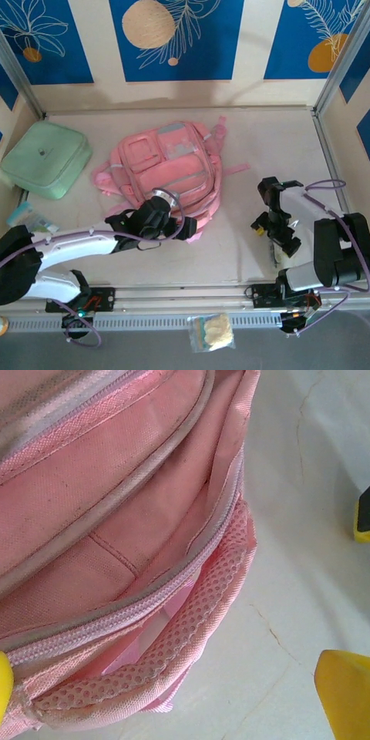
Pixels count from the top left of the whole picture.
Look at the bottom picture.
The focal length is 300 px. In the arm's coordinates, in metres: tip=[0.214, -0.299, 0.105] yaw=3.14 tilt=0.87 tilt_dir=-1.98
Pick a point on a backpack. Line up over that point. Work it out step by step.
Backpack: at (88, 516)
Where the gripper would land: (139, 663)
Gap right in the image ≈ -0.023 m
Gap up in the image ≈ 0.054 m
Image right, in the arm's axes = (cos(yaw), sin(yaw)) = (cos(3.14), sin(3.14)) = (-1.000, 0.002)
Image up, in the arm's axes = (-sin(yaw), cos(yaw)) = (-0.002, -1.000)
Move = gap right × image right + gap up × image up = -0.023 × (-1.000, 0.002) + 0.054 × (-0.002, -1.000) = (0.023, -0.054) m
Target = tip + move = (0.214, -0.299) + (0.023, -0.054) = (0.237, -0.353) m
Length of the move = √(0.023² + (-0.054)²) = 0.059 m
Lined up before the move (within 0.02 m)? 0.059 ≥ 0.02, so no
